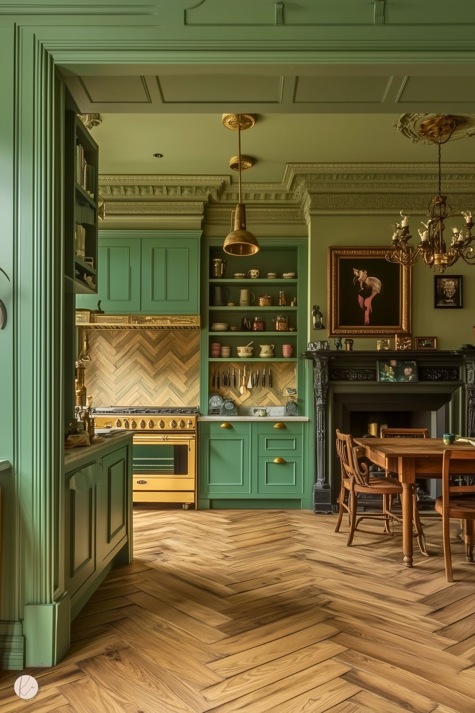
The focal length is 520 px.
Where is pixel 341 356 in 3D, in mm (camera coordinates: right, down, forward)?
(1044, 0, 5199)

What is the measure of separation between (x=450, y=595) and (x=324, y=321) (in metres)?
2.91

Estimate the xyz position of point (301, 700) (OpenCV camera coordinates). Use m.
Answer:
(0.25, 1.35, 2.03)

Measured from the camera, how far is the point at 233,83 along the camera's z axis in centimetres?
252

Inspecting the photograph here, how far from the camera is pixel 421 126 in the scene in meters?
4.14

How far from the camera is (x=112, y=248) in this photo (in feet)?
18.5

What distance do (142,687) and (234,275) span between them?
4366mm

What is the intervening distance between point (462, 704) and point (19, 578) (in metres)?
1.90

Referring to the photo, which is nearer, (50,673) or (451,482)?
(50,673)

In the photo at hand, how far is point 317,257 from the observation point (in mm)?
5391

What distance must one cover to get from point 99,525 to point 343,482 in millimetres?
2145

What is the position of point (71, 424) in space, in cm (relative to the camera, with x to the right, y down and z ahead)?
(-92, 38, 288)

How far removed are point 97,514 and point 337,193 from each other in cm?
395

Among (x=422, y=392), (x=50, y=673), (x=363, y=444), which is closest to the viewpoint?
(x=50, y=673)

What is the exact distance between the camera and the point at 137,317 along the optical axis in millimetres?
5535

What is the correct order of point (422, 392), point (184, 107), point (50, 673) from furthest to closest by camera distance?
1. point (422, 392)
2. point (184, 107)
3. point (50, 673)

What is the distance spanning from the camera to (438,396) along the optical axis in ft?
17.3

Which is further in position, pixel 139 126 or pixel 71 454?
pixel 139 126

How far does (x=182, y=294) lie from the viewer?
5586 millimetres

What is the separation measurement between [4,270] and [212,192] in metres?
3.53

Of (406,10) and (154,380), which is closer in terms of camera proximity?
(406,10)

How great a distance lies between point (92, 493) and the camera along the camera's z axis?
2875 millimetres

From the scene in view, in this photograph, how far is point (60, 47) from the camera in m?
2.33
